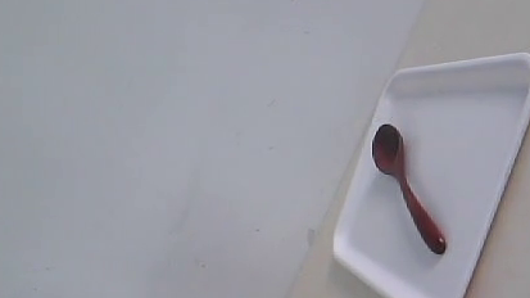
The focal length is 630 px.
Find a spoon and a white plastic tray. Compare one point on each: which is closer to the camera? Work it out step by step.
Spoon: at (386, 144), depth ≈ 59.3 cm
White plastic tray: at (461, 113), depth ≈ 50.4 cm
Comparison: 50.4 < 59.3
Closer: white plastic tray
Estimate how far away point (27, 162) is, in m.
0.620
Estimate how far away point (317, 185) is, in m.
0.704
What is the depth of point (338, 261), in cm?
64.3
